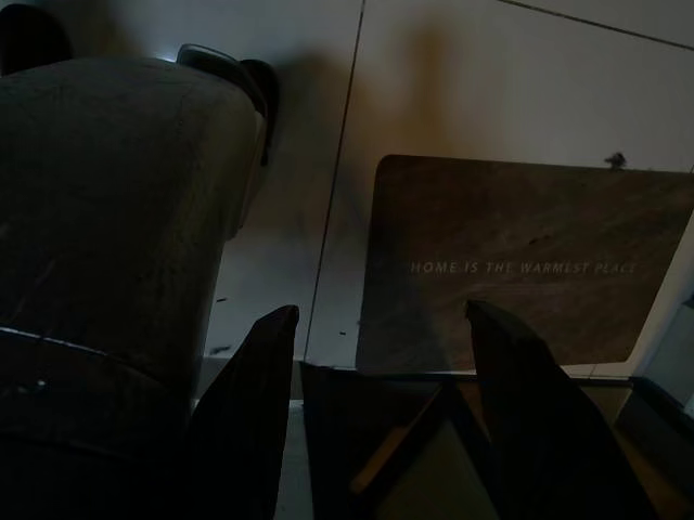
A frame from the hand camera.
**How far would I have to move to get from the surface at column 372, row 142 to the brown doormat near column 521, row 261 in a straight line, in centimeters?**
30.5 cm

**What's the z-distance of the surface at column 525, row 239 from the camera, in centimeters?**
67.4 cm

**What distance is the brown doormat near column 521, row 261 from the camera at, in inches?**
27.0 in

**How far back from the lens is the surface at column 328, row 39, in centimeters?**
53.0 cm

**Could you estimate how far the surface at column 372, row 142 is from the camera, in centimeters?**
58.6 cm

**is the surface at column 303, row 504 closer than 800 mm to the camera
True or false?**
true

